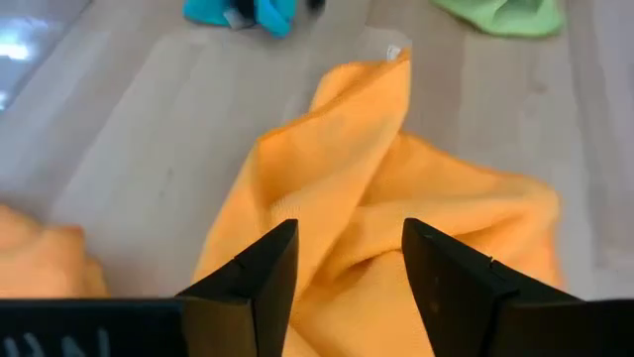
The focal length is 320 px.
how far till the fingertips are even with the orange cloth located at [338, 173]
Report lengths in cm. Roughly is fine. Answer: 11cm.
